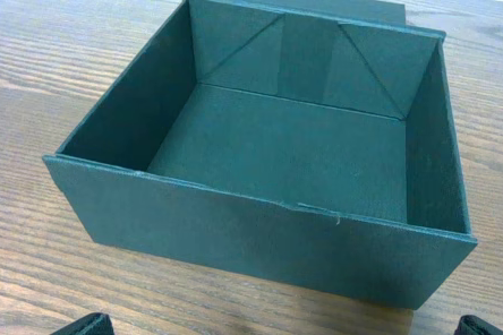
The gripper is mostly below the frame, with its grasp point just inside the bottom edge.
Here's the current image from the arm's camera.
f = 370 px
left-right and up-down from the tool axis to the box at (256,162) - Left 0.018 m and down 0.024 m
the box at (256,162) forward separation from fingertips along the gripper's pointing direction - 0.198 m
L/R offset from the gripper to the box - Left 0.018 m
